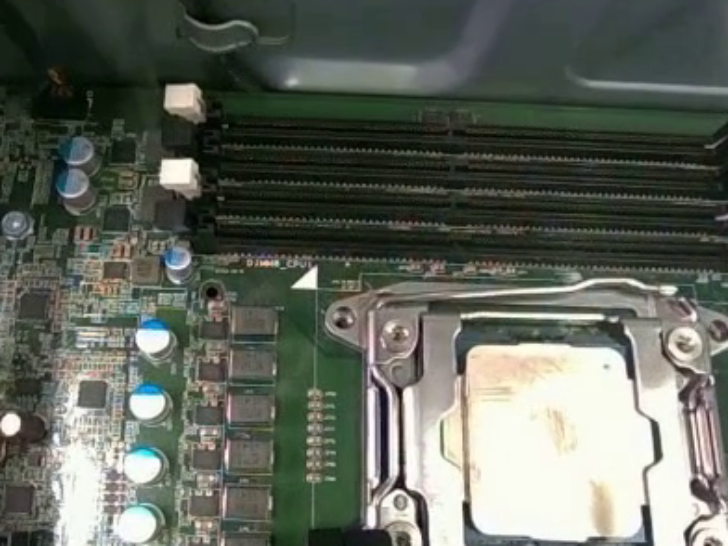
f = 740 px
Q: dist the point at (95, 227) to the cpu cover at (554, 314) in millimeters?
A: My estimate is 115 mm.
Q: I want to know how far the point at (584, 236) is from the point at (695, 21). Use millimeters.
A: 56 mm
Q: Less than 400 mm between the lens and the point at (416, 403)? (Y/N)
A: Y
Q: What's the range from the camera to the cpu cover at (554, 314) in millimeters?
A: Around 181 mm.
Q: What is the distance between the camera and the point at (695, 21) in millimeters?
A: The point at (695, 21) sits about 179 mm away.
